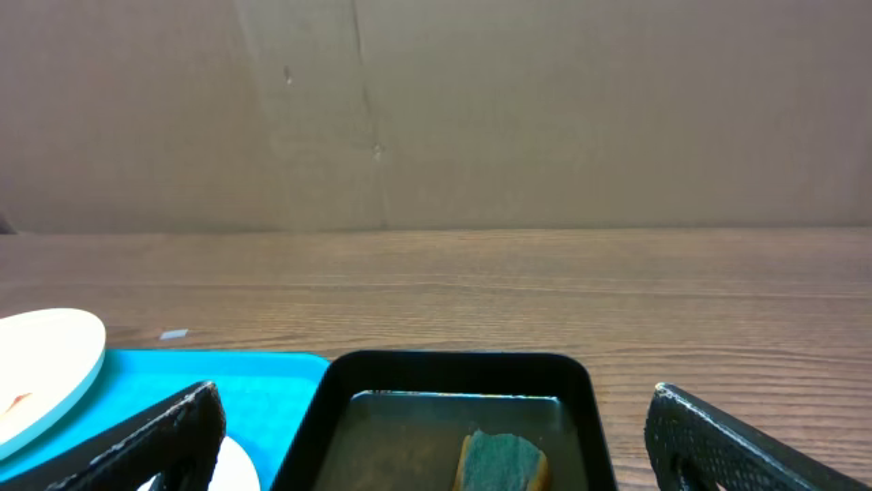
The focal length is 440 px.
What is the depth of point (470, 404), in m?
0.33
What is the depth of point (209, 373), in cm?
38.5
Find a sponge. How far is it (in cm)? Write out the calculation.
Pixel: (502, 460)
Opposite edges: (459, 460), (545, 460)
Apparent size = 545 − 459 = 86 px
Real size ≈ 5.0 cm
Distance from the camera = focal length × real size / apparent size = 440 × 5.0 / 86 = 25.6 cm
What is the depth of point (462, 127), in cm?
56.1
